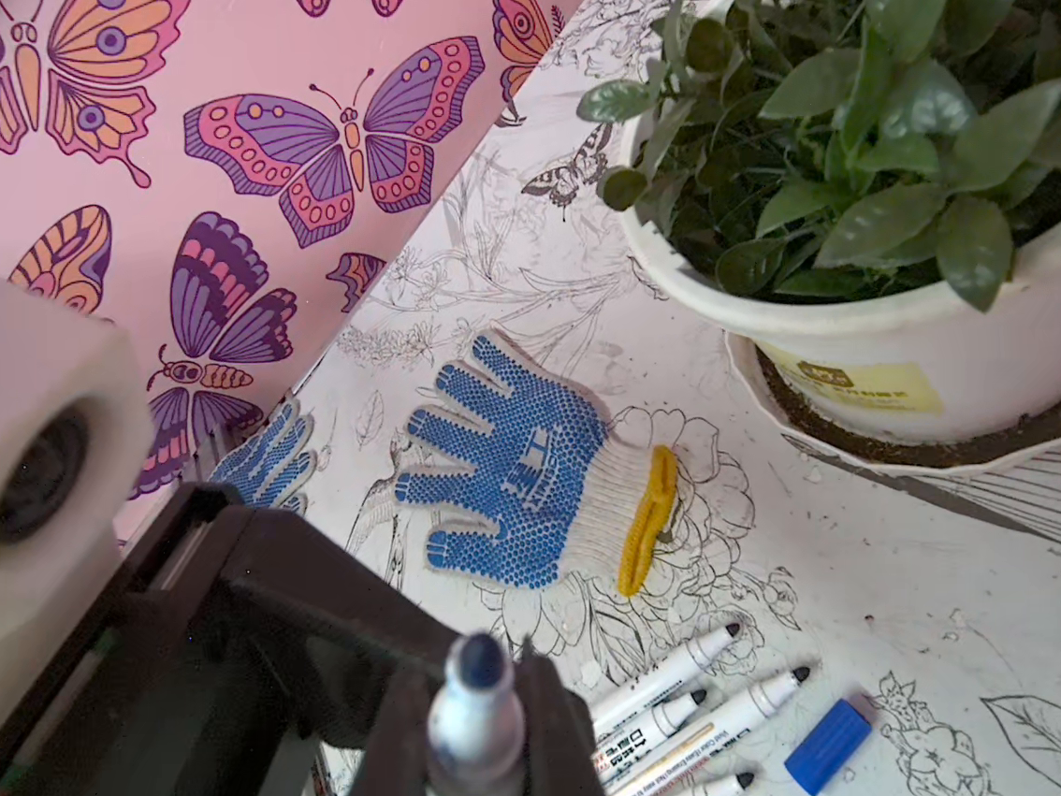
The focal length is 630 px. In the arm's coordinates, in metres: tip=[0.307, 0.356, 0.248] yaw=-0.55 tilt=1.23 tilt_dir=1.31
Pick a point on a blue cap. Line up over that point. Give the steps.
Blue cap: pixel (837, 735)
Spot straight below the gripper: (853, 793)
Error right in the picture ≈ 0.003 m
Error up in the picture ≈ 0.017 m
Picture right, in the arm's axes = (cos(yaw), sin(yaw)) = (cos(-0.55), sin(-0.55)) = (0.853, -0.523)
Picture up, in the arm's axes = (-sin(yaw), cos(yaw)) = (0.523, 0.853)
Move = error right · picture right + error up · picture up = 0.003 · (0.853, -0.523) + 0.017 · (0.523, 0.853) = (0.011, 0.013) m
New position = tip + move = (0.307, 0.356) + (0.011, 0.013) = (0.318, 0.369) m
Length of the move = √(0.011² + 0.013²) = 0.017 m
Lined up before moving (within 0.02 m)? 0.017 < 0.02, so yes
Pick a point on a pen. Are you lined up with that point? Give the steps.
Pen: pixel (763, 696)
Spot straight below the gripper: (853, 793)
Error right in the picture ≈ -0.021 m
Error up in the picture ≈ 0.032 m
Picture right, in the arm's axes = (cos(yaw), sin(yaw)) = (cos(-0.55), sin(-0.55)) = (0.853, -0.523)
Picture up, in the arm's axes = (-sin(yaw), cos(yaw)) = (0.523, 0.853)
Move = error right · picture right + error up · picture up = -0.021 · (0.853, -0.523) + 0.032 · (0.523, 0.853) = (-0.001, 0.038) m
New position = tip + move = (0.307, 0.356) + (-0.001, 0.038) = (0.306, 0.394) m
Length of the move = √((-0.001)² + 0.038²) = 0.038 m
Lined up (within 0.02 m)? 0.038 ≥ 0.02, so no
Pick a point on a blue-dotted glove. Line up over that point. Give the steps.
Blue-dotted glove: pixel (551, 501)
Spot straight below the gripper: (853, 793)
Error right in the picture ≈ -0.114 m
Error up in the picture ≈ 0.140 m
Picture right, in the arm's axes = (cos(yaw), sin(yaw)) = (cos(-0.55), sin(-0.55)) = (0.853, -0.523)
Picture up, in the arm's axes = (-sin(yaw), cos(yaw)) = (0.523, 0.853)
Move = error right · picture right + error up · picture up = -0.114 · (0.853, -0.523) + 0.140 · (0.523, 0.853) = (-0.024, 0.179) m
New position = tip + move = (0.307, 0.356) + (-0.024, 0.179) = (0.283, 0.535) m
Length of the move = √((-0.024)² + 0.179²) = 0.181 m
Lined up before moving (within 0.02 m)? 0.181 ≥ 0.02, so no
